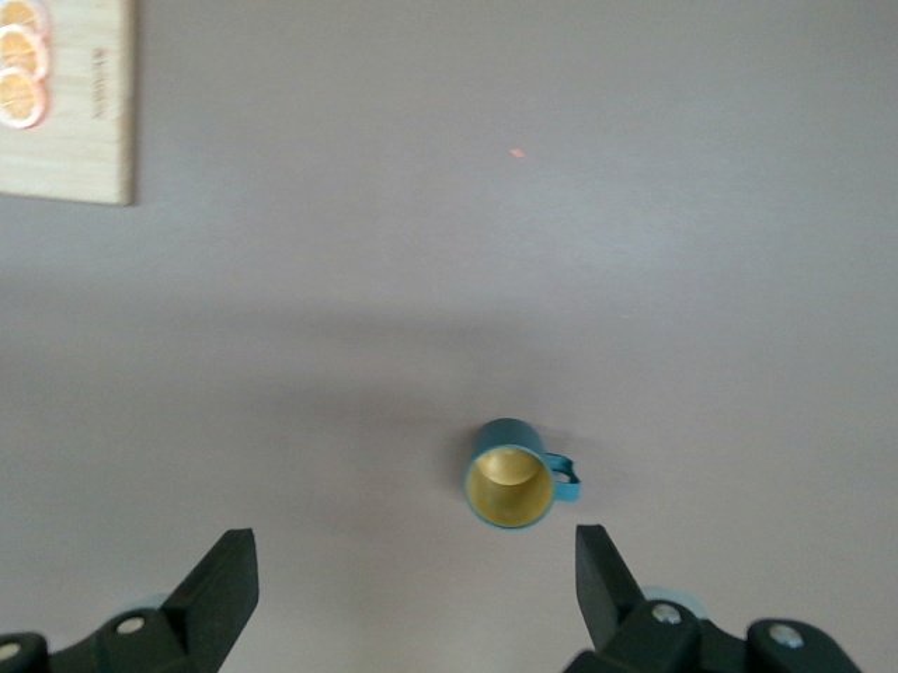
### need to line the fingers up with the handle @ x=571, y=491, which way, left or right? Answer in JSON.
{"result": "right"}

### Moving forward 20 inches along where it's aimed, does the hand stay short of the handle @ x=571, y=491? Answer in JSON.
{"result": false}

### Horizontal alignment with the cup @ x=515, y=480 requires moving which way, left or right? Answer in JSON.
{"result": "right"}

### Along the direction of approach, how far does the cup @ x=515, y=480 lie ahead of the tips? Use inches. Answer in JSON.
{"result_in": 15.5}

